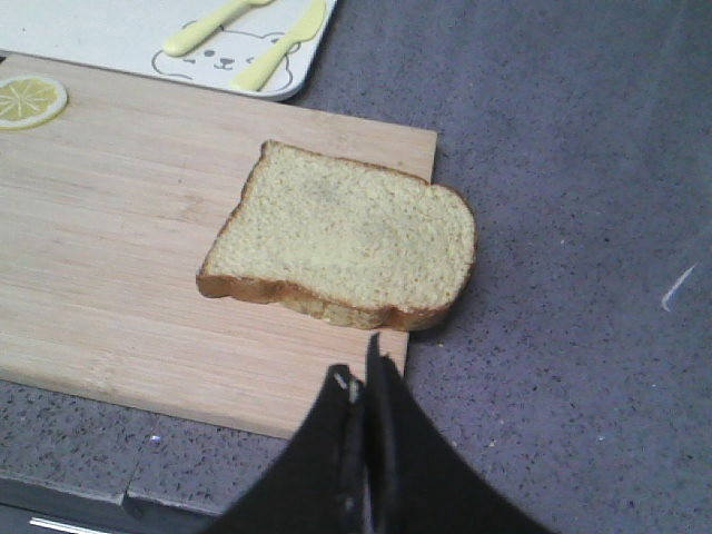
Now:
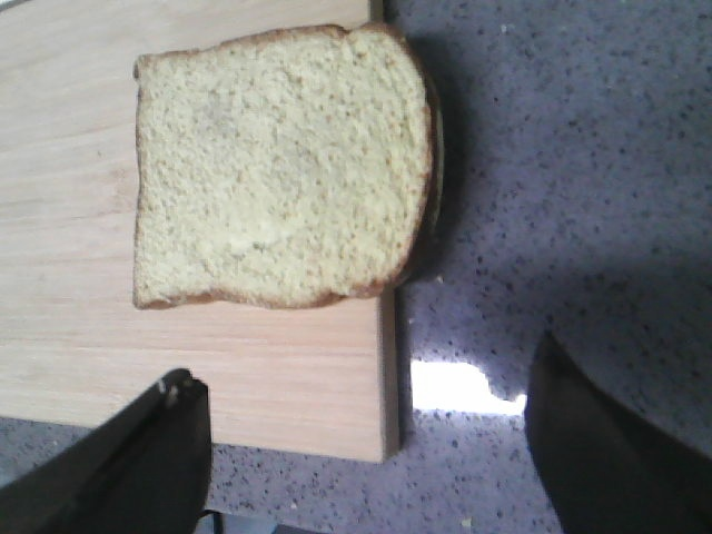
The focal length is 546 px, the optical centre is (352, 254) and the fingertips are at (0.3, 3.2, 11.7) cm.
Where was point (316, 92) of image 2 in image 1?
[404, 202]
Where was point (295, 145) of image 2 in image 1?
[382, 221]
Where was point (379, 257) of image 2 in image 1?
[433, 296]
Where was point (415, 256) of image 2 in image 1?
[452, 307]
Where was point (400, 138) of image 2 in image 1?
[456, 241]
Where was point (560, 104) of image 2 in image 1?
[526, 276]
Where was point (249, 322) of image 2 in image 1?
[288, 324]
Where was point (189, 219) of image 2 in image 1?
[280, 235]
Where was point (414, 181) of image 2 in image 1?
[462, 265]
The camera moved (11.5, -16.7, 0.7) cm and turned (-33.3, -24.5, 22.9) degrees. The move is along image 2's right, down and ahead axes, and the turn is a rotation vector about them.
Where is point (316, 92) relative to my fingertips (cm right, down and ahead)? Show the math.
Match in image 1: (404, 202)
Lens distortion: small
With the camera's turn undone = (404, 202) rotated by (33.3, 24.5, -22.9) degrees = (603, -315)
Shift in y = -315 - 92 = -407 px
Pixels from centre = -315 - 254 = -569 px
Depth = (focal length * move down - pixels from centre * move ahead) / shift = (546 * (-16.7) - (-569) * 0.7) / (-407) = (-9118.2 - (-398.3)) / (-407) = -8719.9 / (-407) = 21.4 cm
Right of the camera = (x - centre x) * depth / focal length = (316 - 352) * 21.4 / 546 = -1.4 cm
Down from the camera = (y - centre y) * depth / focal length = (92 - 254) * 21.4 / 546 = -6.3 cm
Offset = (right, down, depth) - fingertips = (-1.4, -6.3, 21.4) - (0.3, 3.2, 11.7) = (-1.7, -9.5, 9.7) cm
Between the fingers? no
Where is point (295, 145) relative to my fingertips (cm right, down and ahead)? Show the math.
Match in image 1: (382, 221)
Lens distortion: small
With the camera's turn undone = (382, 221) rotated by (33.3, 24.5, -22.9) degrees = (577, -258)
Shift in y = -258 - 145 = -403 px
Pixels from centre = -258 - 254 = -512 px
Depth = (focal length * move down - pixels from centre * move ahead) / shift = (546 * (-16.7) - (-512) * 0.7) / (-403) = (-9118.2 - (-358.4)) / (-403) = -8759.8 / (-403) = 21.7 cm
Right of the camera = (x - centre x) * depth / focal length = (295 - 352) * 21.7 / 546 = -2.3 cm
Down from the camera = (y - centre y) * depth / focal length = (145 - 254) * 21.7 / 546 = -4.3 cm
Offset = (right, down, depth) - fingertips = (-2.3, -4.3, 21.7) - (0.3, 3.2, 11.7) = (-2.6, -7.5, 10.0) cm
Between the fingers? no
